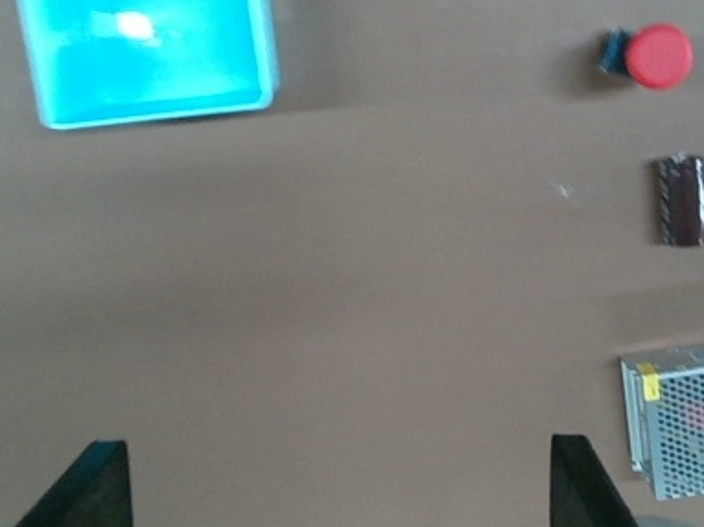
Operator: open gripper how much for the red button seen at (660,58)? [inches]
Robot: About 1.5 inches.
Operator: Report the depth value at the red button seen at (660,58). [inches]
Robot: About 16.7 inches.
